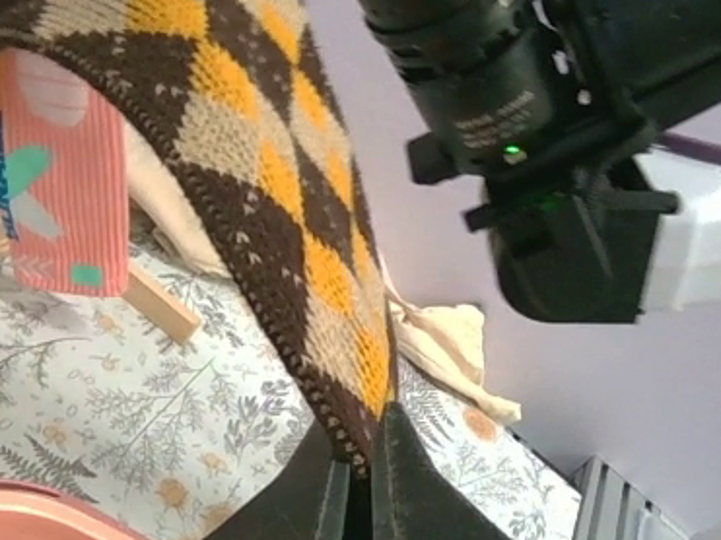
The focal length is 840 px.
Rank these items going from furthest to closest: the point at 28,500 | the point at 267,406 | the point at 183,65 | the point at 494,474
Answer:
the point at 494,474 > the point at 267,406 > the point at 28,500 > the point at 183,65

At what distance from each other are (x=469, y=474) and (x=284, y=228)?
0.654m

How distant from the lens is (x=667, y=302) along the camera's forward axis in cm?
34.8

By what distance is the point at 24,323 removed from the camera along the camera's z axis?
566mm

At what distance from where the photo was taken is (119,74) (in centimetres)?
9.1

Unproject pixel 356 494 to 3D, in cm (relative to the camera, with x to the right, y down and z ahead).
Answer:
(0.0, 2.7, 9.8)

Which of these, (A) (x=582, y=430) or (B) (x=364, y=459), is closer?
(B) (x=364, y=459)

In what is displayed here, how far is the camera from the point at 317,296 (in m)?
0.104

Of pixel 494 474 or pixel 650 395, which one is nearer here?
pixel 494 474

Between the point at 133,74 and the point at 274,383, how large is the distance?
58.8cm

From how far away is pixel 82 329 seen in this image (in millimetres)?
591

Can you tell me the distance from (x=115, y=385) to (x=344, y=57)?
42.2cm

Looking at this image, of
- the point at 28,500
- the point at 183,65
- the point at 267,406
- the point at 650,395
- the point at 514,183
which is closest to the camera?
the point at 183,65

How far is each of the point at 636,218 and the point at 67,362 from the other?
393 millimetres

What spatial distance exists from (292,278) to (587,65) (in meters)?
0.241

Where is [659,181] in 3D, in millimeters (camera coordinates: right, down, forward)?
(122, -36, 337)

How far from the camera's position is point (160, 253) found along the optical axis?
27.77 inches

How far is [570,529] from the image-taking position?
748 mm

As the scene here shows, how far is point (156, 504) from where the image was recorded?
1.687 feet

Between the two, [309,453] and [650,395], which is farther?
[650,395]

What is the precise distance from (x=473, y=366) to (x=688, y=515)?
11.02 inches

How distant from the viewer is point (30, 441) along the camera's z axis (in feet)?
1.633

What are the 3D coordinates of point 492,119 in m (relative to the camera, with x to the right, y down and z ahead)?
(0.049, -0.056, 0.313)
